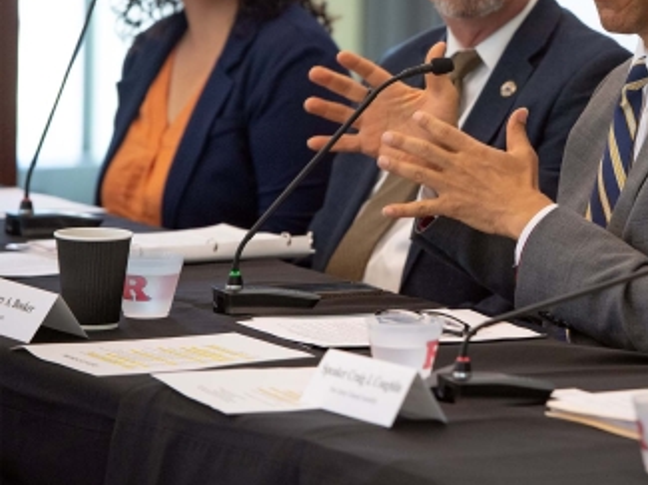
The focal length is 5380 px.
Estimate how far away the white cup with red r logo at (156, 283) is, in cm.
615.9
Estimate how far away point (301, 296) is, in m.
6.21
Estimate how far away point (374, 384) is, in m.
5.79
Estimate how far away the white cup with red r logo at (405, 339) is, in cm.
589.3
